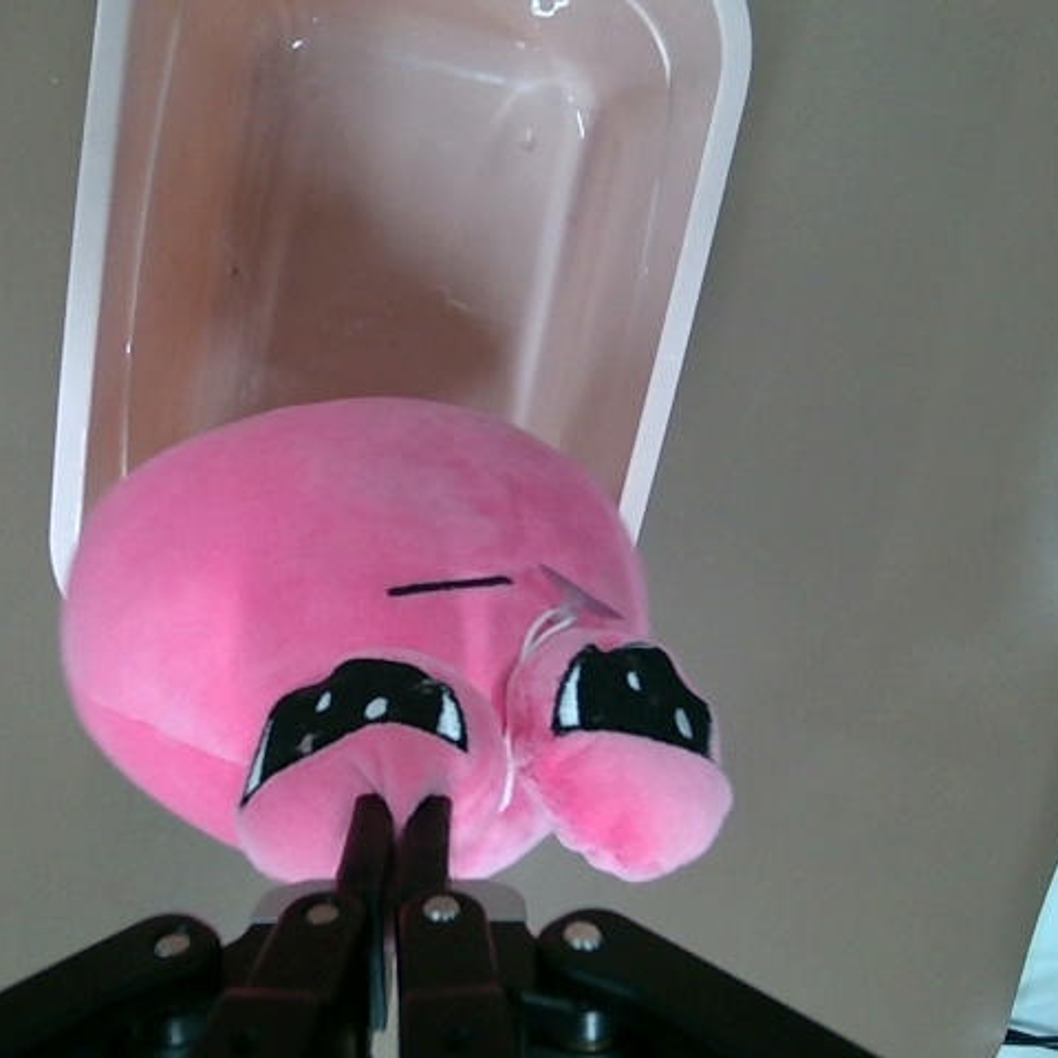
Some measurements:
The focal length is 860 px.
Tell me if the toy at (338, 600) is wider than 30 cm.
no
